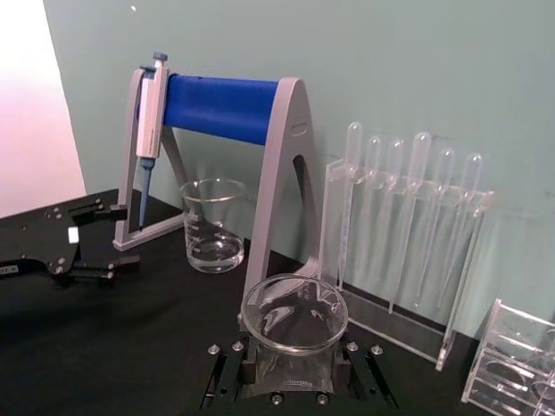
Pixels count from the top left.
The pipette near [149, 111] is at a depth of 45.6 cm.
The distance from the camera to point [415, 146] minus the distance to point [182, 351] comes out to -5.3 cm.
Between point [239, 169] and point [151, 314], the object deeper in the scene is point [239, 169].
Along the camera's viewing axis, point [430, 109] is 35.4 cm out.
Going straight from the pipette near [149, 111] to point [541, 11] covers 41.7 cm.
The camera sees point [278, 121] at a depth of 35.3 cm.
